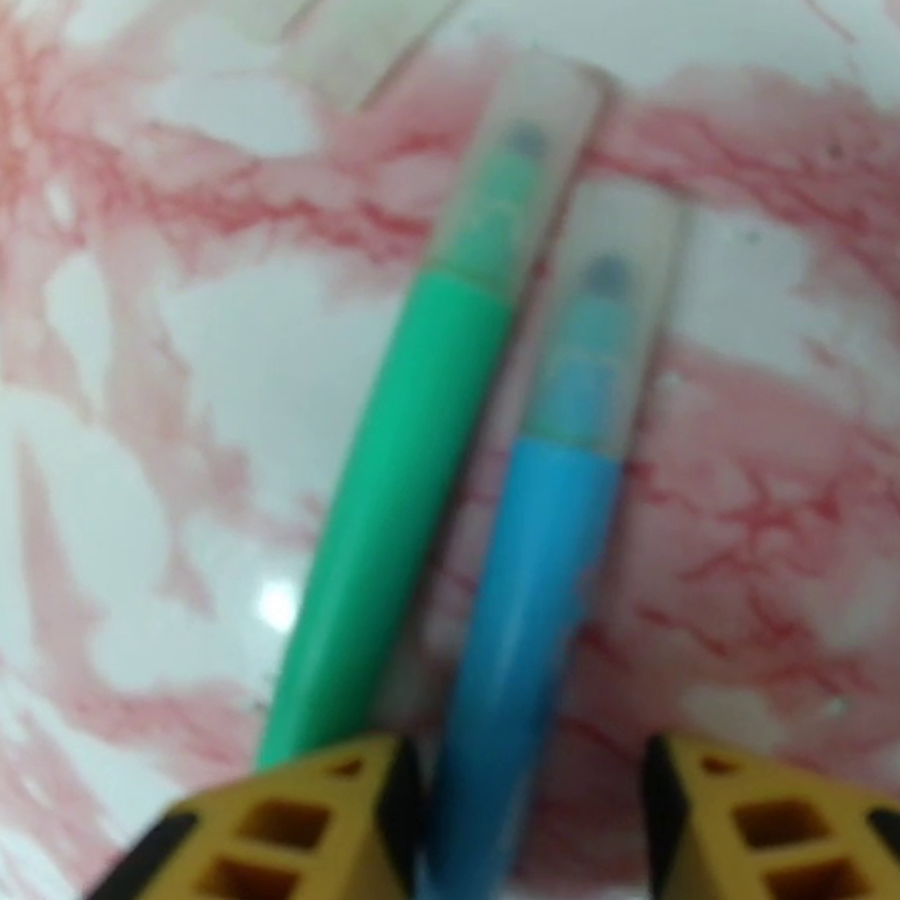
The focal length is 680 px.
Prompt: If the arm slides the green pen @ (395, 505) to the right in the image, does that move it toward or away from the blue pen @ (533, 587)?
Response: Toward.

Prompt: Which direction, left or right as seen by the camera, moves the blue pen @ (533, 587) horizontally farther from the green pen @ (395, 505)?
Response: Right.

